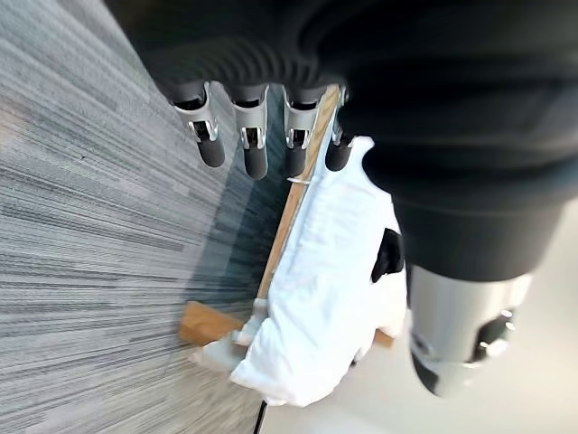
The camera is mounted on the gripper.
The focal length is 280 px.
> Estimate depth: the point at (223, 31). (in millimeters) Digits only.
67
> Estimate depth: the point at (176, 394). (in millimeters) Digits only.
1004
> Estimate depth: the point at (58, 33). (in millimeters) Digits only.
479
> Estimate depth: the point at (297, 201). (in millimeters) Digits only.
861
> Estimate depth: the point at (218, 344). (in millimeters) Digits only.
815
